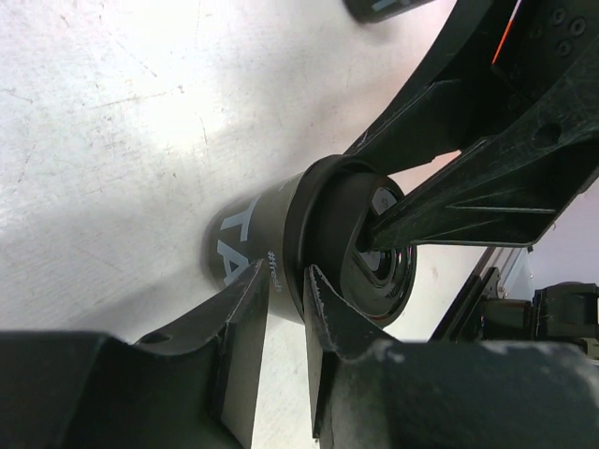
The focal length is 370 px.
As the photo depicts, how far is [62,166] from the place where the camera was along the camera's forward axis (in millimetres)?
174

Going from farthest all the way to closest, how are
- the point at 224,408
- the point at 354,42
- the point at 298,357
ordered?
the point at 354,42, the point at 298,357, the point at 224,408

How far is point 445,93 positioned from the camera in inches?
6.72

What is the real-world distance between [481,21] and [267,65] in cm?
16.1

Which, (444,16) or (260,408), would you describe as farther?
(444,16)

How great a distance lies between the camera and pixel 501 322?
47.6cm

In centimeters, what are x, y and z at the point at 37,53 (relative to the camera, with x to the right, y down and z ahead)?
(-12.1, -8.2, 17.0)

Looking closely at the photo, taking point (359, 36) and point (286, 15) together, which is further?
point (359, 36)

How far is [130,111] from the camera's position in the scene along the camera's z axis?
19.8 centimetres

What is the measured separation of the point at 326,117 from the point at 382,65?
0.126m

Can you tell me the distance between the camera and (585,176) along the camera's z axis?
5.47 inches

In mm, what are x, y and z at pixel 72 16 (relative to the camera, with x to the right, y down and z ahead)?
(-112, -106, 181)

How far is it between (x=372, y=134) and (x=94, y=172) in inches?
5.51

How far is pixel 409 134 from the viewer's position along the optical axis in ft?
0.606

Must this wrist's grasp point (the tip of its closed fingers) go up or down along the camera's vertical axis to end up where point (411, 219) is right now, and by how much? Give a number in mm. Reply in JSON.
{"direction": "up", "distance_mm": 21}

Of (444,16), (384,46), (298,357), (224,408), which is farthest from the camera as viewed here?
(444,16)

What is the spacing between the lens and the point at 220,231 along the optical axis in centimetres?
21.1

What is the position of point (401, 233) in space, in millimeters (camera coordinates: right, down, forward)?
(45, 2, 160)

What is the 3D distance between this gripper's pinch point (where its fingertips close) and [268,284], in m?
0.009

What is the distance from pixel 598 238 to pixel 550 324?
1.169 feet

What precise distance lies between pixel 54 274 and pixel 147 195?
0.060 meters

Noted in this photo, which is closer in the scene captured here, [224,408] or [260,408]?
[224,408]

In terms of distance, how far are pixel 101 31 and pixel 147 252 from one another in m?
0.118

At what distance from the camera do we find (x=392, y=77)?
0.401 metres

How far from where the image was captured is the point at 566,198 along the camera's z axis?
5.82 inches

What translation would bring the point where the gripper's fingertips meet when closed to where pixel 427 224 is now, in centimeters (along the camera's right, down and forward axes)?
(6.2, -1.9, 1.1)

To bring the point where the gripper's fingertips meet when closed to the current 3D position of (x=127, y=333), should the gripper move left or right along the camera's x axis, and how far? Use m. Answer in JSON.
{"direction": "left", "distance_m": 0.083}
